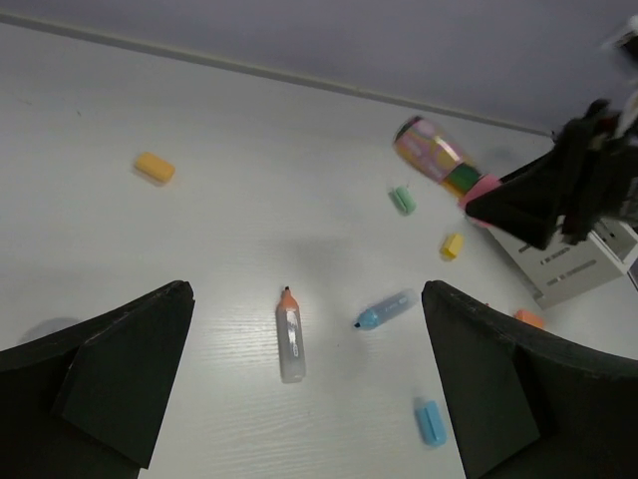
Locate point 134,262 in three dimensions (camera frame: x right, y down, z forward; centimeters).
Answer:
(-19.4, 1.8, 40.1)

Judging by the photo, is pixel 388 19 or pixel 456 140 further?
pixel 456 140

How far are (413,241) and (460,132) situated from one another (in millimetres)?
319

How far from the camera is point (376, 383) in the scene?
0.435 metres

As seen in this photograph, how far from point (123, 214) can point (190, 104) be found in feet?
0.654

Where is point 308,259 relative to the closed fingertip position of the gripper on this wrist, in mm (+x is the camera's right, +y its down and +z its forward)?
(-10, 2, 332)

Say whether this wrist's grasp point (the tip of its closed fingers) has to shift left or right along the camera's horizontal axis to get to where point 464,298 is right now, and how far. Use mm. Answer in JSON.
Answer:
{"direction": "right", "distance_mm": 49}

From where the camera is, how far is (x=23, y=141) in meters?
0.421

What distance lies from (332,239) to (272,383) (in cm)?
20.0

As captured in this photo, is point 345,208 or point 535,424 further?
point 345,208

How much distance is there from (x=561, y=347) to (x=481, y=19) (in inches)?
28.21

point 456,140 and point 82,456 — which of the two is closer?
point 82,456

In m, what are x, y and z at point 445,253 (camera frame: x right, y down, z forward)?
(0.181, 0.013, 0.571)

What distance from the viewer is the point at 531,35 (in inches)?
26.80

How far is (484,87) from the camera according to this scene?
0.773 metres

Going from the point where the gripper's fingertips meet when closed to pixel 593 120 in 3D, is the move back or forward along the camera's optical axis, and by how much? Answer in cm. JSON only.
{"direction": "forward", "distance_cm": 10.5}

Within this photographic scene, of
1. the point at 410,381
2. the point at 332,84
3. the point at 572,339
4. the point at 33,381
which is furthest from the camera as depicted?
the point at 332,84

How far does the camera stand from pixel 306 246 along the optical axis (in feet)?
1.607

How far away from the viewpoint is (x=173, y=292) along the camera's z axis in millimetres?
134

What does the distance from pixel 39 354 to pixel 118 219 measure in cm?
37.9

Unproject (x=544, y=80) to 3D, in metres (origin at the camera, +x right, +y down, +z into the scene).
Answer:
(0.450, -0.332, 0.778)

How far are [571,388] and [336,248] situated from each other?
0.444 metres

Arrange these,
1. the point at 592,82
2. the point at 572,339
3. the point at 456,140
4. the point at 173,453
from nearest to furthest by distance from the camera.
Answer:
the point at 173,453
the point at 572,339
the point at 456,140
the point at 592,82

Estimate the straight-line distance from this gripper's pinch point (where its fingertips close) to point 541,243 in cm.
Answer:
24.4

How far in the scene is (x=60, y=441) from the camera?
77 mm

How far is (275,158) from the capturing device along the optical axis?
544 millimetres

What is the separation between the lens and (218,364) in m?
0.383
